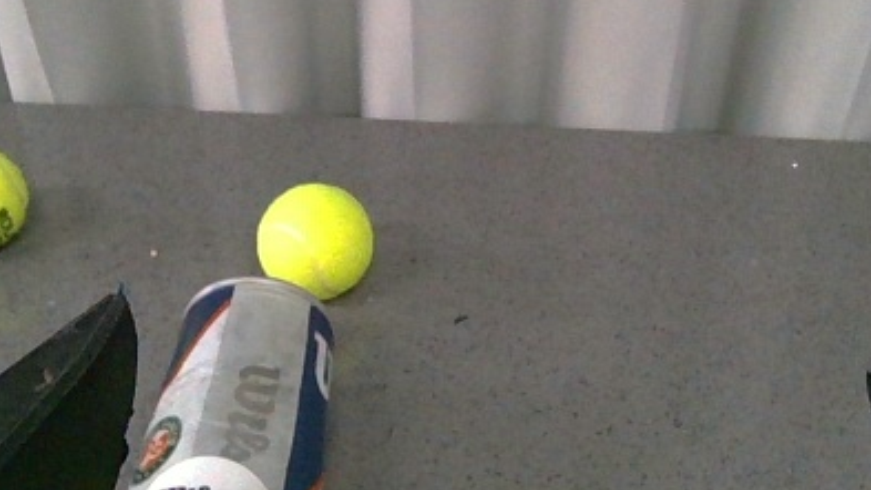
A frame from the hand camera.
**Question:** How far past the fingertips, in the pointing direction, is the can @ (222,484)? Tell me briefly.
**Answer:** Looking down the gripper's axis, the fingertips are behind the can @ (222,484) by 136 millimeters.

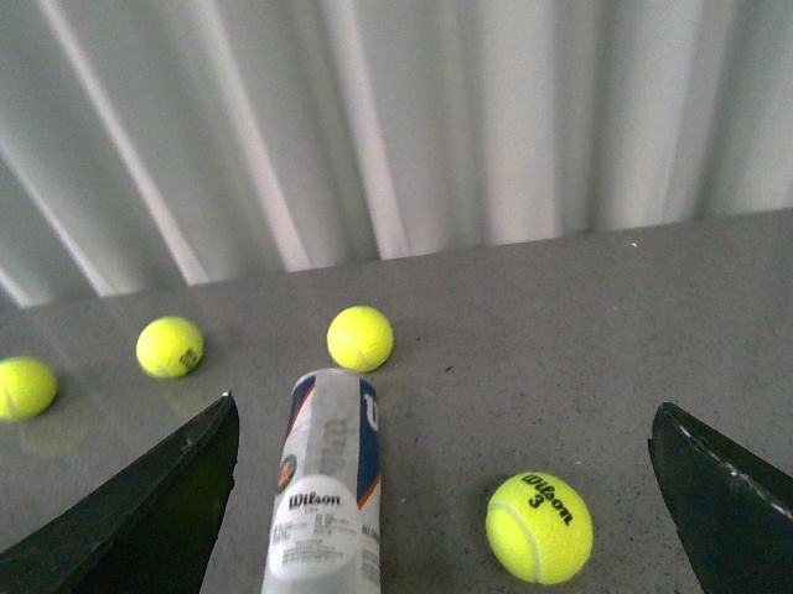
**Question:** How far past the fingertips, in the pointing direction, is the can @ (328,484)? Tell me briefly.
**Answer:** Looking down the gripper's axis, the fingertips are behind the can @ (328,484) by 149 millimeters.

